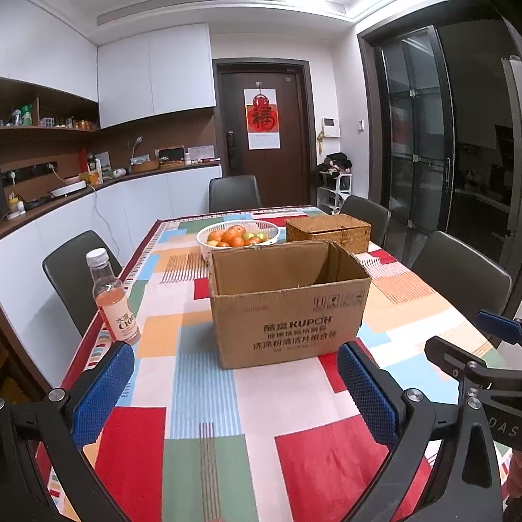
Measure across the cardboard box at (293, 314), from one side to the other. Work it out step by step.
Real span ≈ 20.4 cm
Opposite edges: (285, 243), (298, 359)
Apparent span = √((298 − 285)² + (359 − 243)²) = 117 px
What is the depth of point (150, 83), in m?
1.516
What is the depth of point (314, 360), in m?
0.385
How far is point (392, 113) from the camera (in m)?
1.352
